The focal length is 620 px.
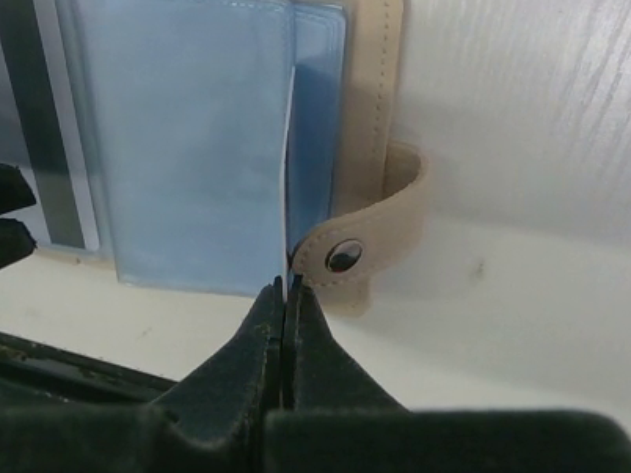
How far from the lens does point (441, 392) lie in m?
0.214

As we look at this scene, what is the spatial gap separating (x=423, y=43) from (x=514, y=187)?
0.046 meters

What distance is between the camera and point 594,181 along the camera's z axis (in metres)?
0.157

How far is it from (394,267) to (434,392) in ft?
0.179

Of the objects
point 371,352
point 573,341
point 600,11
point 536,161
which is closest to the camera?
point 600,11

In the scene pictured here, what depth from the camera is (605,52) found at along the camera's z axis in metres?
0.138

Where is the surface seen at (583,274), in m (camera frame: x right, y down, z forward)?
(0.075, 0.011, 0.173)

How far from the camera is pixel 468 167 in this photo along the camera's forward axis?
163 millimetres

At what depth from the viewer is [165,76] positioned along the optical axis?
162 millimetres

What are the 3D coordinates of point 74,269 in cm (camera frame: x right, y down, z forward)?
(-8.7, 1.2, 22.4)

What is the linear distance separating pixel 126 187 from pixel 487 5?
0.373ft

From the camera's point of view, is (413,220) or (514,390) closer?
(413,220)

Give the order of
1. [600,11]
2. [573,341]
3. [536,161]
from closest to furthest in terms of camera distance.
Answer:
[600,11], [536,161], [573,341]

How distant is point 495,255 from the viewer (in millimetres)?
177

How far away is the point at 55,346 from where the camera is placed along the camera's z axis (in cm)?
25.4

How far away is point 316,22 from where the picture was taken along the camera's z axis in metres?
0.145

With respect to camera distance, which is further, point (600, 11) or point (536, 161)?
point (536, 161)

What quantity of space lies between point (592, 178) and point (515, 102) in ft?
0.095

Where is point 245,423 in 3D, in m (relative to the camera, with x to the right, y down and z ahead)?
(-0.008, 0.022, 0.072)

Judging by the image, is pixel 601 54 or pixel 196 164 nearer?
pixel 601 54

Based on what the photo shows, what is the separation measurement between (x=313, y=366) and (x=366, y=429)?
61 mm

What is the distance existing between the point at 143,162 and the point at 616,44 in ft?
0.417

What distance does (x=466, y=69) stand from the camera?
148 millimetres
